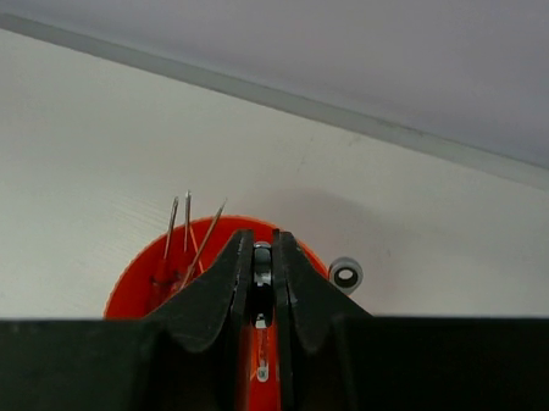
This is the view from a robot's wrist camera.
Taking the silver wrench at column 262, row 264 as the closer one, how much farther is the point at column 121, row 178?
305 millimeters
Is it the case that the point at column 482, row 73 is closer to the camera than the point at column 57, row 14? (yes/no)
yes
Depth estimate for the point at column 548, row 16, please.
260 millimeters
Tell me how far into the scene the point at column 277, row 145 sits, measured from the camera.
419 millimeters
